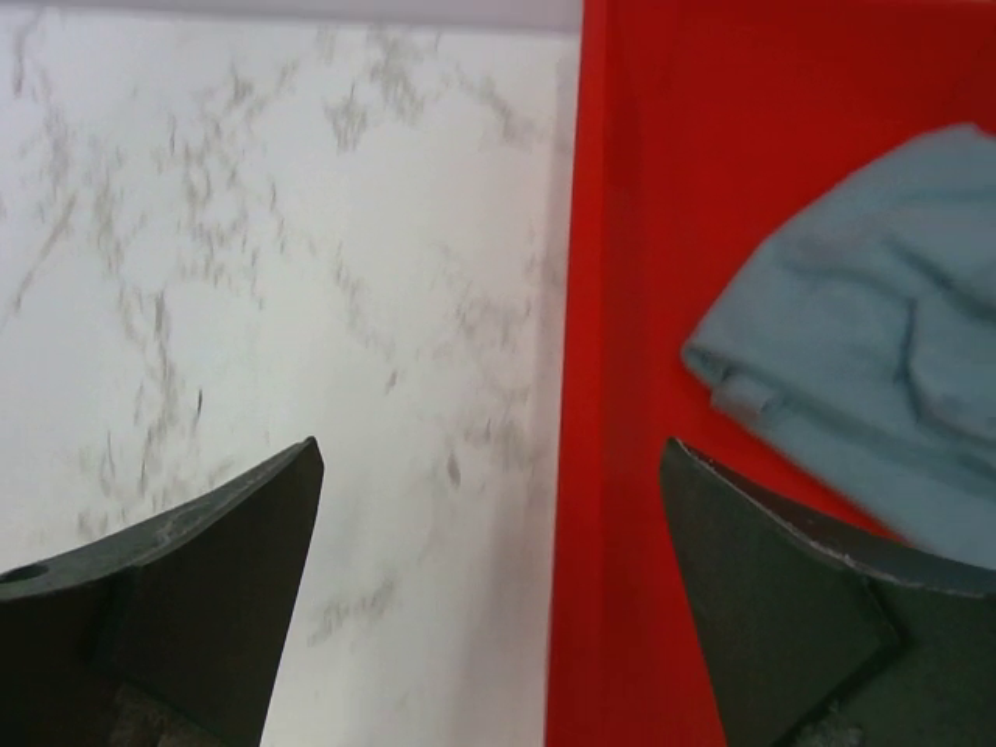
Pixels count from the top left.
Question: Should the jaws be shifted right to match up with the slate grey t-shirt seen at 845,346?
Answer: Yes.

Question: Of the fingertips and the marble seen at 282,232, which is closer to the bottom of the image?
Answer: The fingertips are closer to the bottom edge than the marble seen at 282,232.

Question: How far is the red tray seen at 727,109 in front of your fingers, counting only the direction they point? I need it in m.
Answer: 0.306 meters forward.

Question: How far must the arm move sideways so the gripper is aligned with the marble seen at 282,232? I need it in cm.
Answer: 11.7 centimeters to the left, more or less.

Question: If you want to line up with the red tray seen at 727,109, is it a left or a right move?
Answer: Right, judging by the image.

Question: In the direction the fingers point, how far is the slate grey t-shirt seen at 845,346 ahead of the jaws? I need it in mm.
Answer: About 108 millimeters.

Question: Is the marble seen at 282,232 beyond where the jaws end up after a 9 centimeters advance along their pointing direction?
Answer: Yes.

